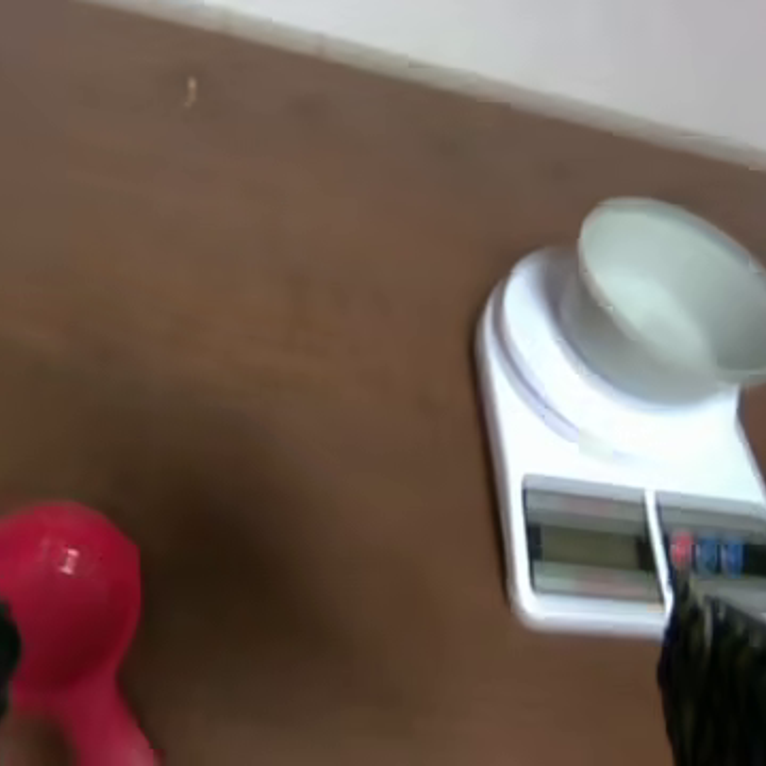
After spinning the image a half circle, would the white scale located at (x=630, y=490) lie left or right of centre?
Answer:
Left
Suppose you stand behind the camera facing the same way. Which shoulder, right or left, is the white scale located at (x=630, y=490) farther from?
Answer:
Left
